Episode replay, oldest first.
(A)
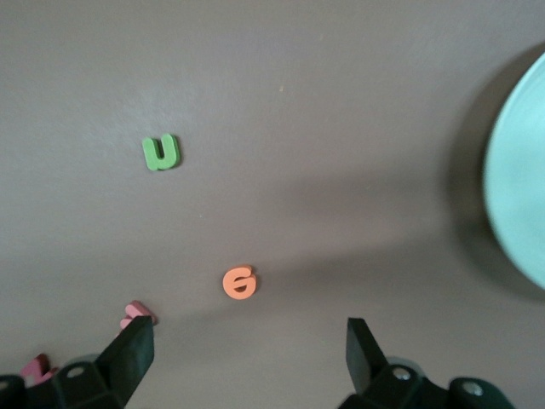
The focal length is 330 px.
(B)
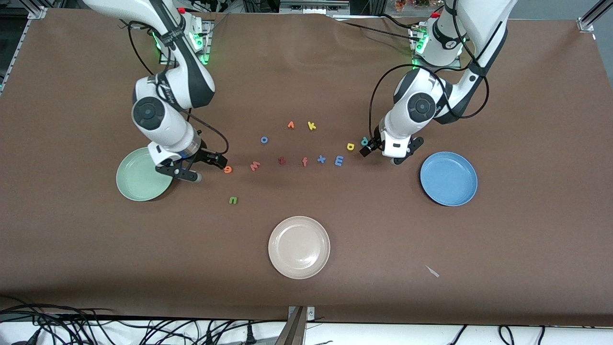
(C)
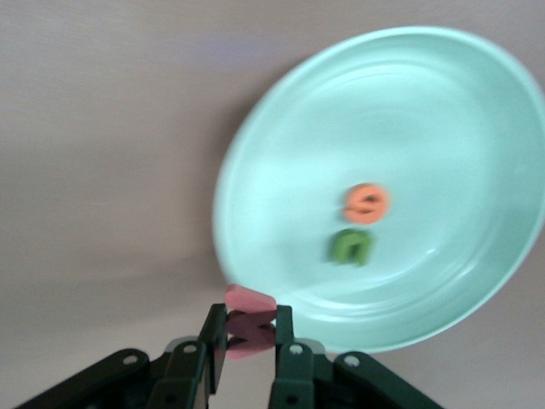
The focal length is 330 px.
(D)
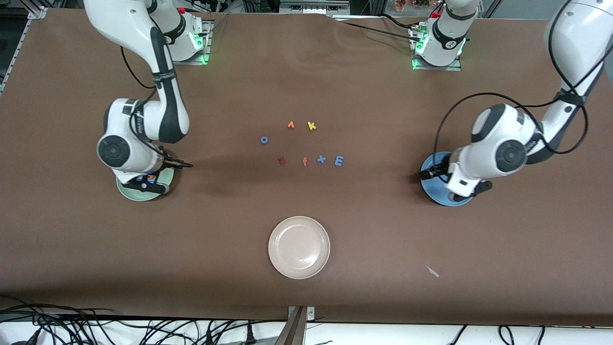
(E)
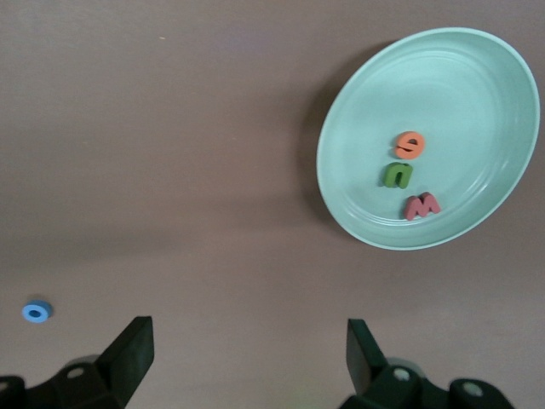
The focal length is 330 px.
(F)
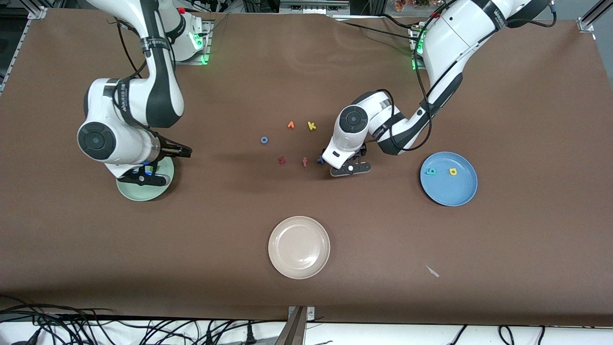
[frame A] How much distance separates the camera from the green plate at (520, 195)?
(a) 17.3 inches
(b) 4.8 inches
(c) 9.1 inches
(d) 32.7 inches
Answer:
c
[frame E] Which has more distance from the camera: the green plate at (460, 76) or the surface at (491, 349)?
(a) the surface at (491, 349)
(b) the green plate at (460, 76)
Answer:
a
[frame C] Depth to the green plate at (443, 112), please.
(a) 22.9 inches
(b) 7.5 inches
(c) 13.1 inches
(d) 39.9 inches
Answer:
b
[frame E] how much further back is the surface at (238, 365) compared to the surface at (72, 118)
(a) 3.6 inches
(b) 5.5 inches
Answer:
b
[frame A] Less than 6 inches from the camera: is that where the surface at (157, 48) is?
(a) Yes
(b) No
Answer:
b
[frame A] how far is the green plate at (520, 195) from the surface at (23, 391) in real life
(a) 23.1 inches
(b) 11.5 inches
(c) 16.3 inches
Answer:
b
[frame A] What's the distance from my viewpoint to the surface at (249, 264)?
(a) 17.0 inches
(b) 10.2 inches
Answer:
b
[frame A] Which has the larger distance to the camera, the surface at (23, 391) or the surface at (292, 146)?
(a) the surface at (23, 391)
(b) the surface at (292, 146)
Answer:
b
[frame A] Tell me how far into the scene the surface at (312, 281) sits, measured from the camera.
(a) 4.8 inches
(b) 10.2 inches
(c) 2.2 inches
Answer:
b
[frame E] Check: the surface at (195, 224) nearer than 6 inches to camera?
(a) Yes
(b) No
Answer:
b
